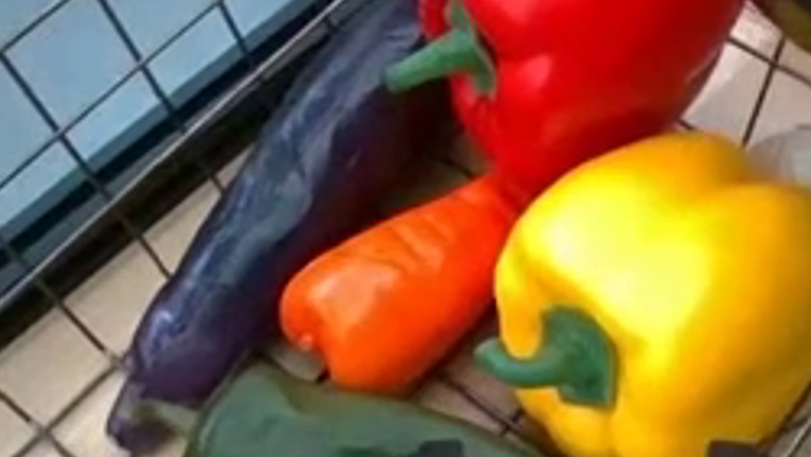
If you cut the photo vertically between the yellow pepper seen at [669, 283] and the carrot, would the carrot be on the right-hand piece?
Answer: No
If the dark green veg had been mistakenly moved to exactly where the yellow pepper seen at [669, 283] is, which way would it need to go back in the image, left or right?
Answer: Left
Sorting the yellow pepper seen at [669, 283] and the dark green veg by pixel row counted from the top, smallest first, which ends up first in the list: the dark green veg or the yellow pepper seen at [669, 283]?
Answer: The yellow pepper
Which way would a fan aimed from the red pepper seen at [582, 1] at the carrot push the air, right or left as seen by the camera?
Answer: Left
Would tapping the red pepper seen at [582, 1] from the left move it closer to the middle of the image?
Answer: No
